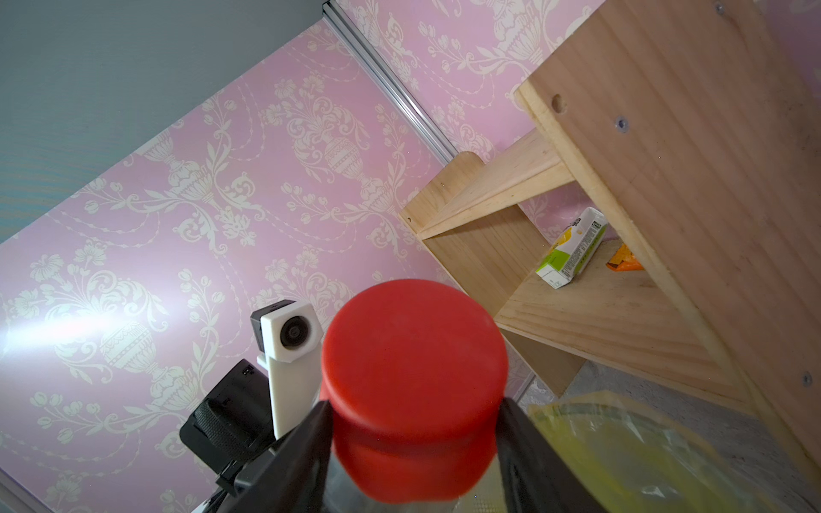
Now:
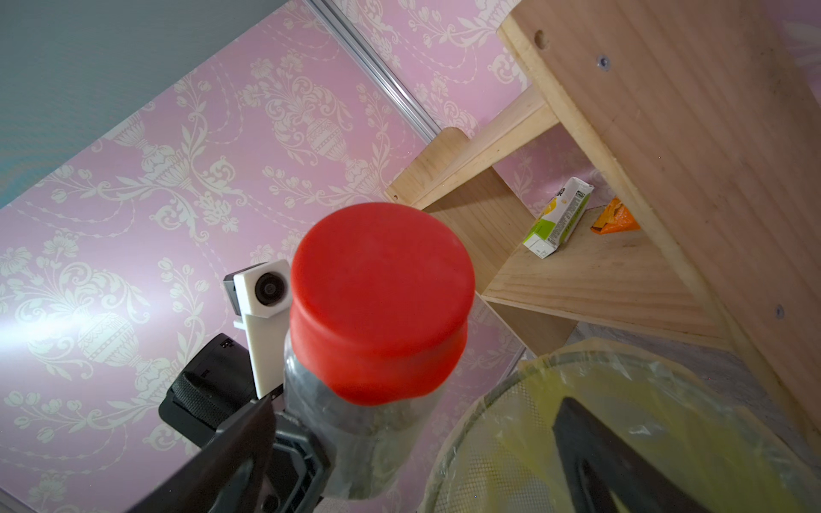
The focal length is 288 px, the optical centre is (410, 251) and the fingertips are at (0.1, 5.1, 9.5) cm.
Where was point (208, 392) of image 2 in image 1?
[227, 420]
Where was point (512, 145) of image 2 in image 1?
[526, 193]
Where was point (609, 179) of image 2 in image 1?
[625, 238]
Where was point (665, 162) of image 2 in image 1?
[684, 223]
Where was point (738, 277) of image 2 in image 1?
[761, 342]
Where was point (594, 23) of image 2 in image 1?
[612, 85]
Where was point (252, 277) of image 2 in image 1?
[279, 322]
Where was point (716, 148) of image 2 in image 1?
[738, 207]
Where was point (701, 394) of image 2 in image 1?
[719, 473]
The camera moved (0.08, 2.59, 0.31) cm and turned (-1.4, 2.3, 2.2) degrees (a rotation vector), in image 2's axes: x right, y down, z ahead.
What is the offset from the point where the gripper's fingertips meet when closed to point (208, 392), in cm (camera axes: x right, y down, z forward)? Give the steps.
In image 1: (227, 420)
Lens distortion: small, but non-square pixels can throw off triangulation
Depth by eye ≈ 22.3 cm
Right of the camera ≈ -15.7 cm
Down from the camera ≈ 10.2 cm
Offset = (right, down, depth) - fingertips = (-15.7, 10.2, 22.3) - (0.1, 5.1, 9.5) = (-15.8, 5.1, 12.8) cm
Is that point where the fingertips would close? no
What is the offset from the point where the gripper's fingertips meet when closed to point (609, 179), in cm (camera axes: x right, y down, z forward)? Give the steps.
In image 1: (625, 238)
Lens distortion: small, but non-square pixels can throw off triangulation
Depth by eye ≈ 18.6 cm
Right of the camera ≈ 12.8 cm
Down from the camera ≈ -4.4 cm
Offset = (right, down, depth) - fingertips = (12.8, -4.4, 18.6) - (0.1, 5.1, 9.5) = (12.7, -9.5, 9.1) cm
Is that point where the fingertips would close? no
